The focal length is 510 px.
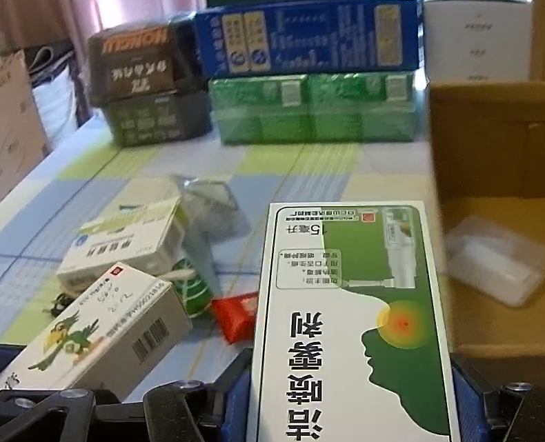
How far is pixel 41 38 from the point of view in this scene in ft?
5.701

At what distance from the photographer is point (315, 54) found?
585 mm

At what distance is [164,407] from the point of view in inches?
3.39

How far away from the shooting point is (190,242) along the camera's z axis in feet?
1.500

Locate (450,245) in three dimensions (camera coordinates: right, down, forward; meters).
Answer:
(0.150, 0.021, 0.420)

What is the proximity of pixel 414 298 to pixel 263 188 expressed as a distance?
45.9 cm

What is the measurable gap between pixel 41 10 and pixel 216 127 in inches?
54.45

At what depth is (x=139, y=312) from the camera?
0.198m

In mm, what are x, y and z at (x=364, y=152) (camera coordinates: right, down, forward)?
(110, -83, 613)

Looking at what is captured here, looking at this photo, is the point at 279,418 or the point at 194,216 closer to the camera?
the point at 279,418

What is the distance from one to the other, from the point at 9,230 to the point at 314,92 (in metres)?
0.420

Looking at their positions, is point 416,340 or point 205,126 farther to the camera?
point 205,126

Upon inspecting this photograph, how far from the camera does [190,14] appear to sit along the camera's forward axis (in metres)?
0.658

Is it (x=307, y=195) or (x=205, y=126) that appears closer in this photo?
(x=307, y=195)

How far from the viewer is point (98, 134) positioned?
79.8 cm

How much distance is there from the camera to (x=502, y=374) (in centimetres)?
18.7

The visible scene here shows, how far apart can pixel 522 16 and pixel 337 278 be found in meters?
0.517
